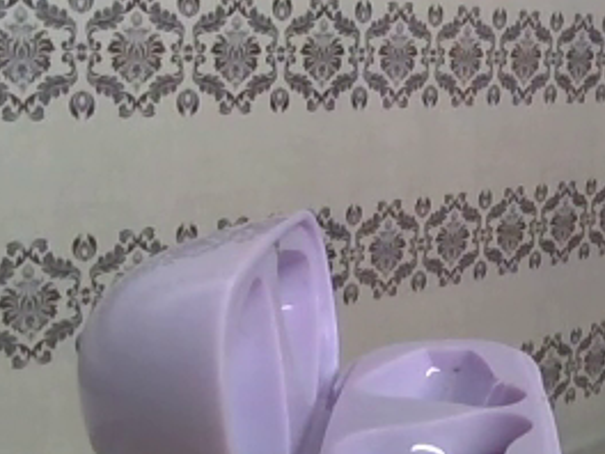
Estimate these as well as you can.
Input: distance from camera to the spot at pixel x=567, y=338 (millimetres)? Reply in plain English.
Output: The distance from the camera to the spot at pixel x=567, y=338 is 755 millimetres.
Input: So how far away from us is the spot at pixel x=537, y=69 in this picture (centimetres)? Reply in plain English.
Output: In camera coordinates, the spot at pixel x=537, y=69 has a depth of 66.6 centimetres.
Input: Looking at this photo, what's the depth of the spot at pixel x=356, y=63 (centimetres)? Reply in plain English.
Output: In camera coordinates, the spot at pixel x=356, y=63 has a depth of 58.1 centimetres.
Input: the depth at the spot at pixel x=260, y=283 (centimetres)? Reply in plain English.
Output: The distance from the camera to the spot at pixel x=260, y=283 is 7.8 centimetres.
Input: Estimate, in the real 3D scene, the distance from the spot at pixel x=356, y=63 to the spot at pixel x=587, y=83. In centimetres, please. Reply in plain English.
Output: The spot at pixel x=587, y=83 lies at a distance from the spot at pixel x=356, y=63 of about 22.7 centimetres.
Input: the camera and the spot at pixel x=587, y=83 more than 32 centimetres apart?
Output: yes
